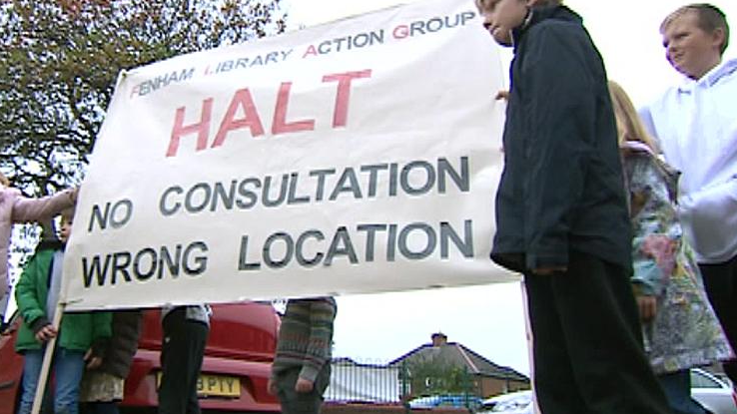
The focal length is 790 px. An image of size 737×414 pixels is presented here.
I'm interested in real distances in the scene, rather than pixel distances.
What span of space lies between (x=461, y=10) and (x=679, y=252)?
165cm

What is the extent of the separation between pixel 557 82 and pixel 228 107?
2.15 meters

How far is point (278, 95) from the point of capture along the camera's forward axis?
3900mm

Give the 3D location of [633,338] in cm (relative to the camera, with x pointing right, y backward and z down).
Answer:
(69, -210, 34)

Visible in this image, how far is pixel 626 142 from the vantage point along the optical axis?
2751mm

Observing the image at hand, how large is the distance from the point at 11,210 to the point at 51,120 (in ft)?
31.6

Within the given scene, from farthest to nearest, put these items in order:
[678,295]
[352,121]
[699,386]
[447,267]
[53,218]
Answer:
[699,386] → [53,218] → [352,121] → [447,267] → [678,295]

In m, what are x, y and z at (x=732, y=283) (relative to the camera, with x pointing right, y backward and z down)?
(1.28, -2.86, 0.27)

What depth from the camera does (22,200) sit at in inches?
183

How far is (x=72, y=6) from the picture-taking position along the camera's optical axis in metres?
14.4

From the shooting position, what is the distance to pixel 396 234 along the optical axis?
10.5 ft

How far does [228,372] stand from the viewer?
5148 millimetres

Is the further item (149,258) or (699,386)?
(699,386)

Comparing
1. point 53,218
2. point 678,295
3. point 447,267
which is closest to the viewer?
point 678,295

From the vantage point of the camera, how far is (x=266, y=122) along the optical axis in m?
3.82

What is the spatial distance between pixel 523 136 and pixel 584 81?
224 millimetres

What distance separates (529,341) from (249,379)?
2967mm

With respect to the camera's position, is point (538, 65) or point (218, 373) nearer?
point (538, 65)

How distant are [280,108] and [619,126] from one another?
1683 mm

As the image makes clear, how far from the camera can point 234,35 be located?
15.2m

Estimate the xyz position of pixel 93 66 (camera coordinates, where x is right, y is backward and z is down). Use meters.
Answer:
(-4.65, -13.18, -2.38)

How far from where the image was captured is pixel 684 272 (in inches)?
102
